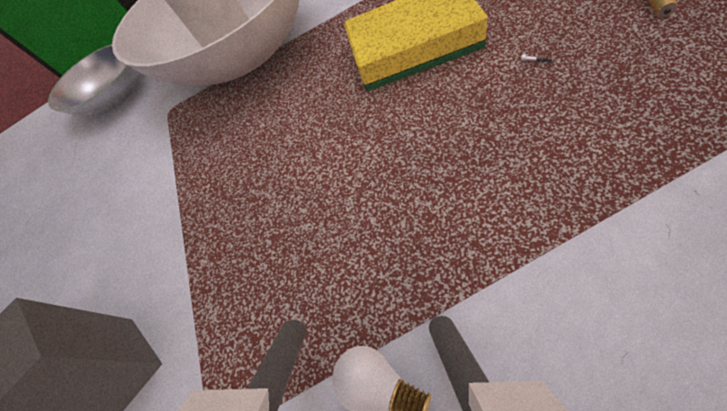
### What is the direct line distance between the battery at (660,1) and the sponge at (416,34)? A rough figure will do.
156 mm or so.

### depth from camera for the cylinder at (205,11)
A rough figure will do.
It's 268 mm away.

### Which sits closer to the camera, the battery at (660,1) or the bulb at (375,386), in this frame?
The bulb, I think.

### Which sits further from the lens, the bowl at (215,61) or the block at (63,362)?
I'd go with the bowl.

